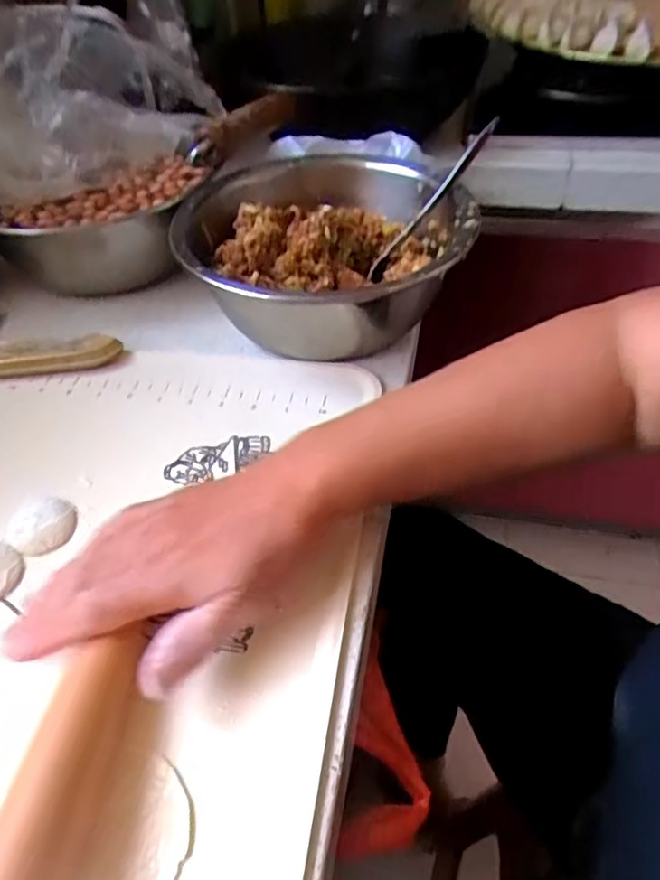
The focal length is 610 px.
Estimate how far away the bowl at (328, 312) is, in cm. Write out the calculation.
Edges: (169, 234), (478, 234)
Actual span ≈ 24.6 cm
Span in the image = 478 - 169 = 309 px
Distance = focal length × actual span / span in the image = 610 × 24.6 / 309 = 48.6 cm
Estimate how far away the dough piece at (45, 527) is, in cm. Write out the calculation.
Edges: (7, 527), (76, 527)
Actual span ≈ 4.0 cm
Span in the image = 76 - 7 = 69 px
Distance = focal length × actual span / span in the image = 610 × 4.0 / 69 = 35.4 cm
